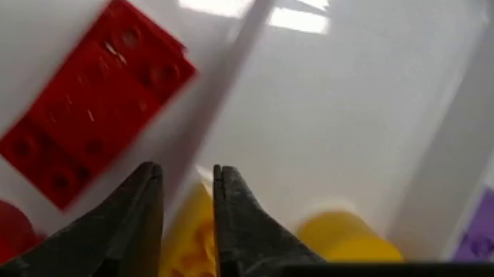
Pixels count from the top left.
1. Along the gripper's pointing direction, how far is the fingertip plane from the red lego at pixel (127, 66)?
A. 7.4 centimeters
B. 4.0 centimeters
B. 4.0 centimeters
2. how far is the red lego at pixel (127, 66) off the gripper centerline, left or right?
2.0 centimeters left
